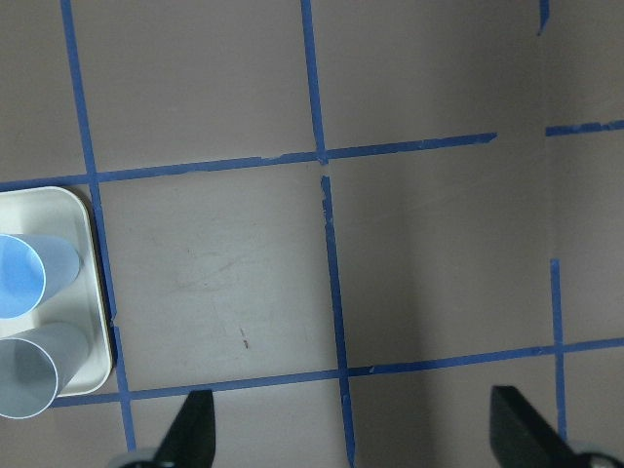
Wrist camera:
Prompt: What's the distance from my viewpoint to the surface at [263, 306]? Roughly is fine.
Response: Roughly 49 centimetres from the viewpoint.

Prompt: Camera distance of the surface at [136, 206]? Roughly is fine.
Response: I'd estimate 47 centimetres.

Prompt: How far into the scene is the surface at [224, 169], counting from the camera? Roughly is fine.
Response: 47 centimetres.

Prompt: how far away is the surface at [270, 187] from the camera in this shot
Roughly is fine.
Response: 47 centimetres.

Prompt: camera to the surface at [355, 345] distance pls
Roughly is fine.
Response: I'd say 50 centimetres.

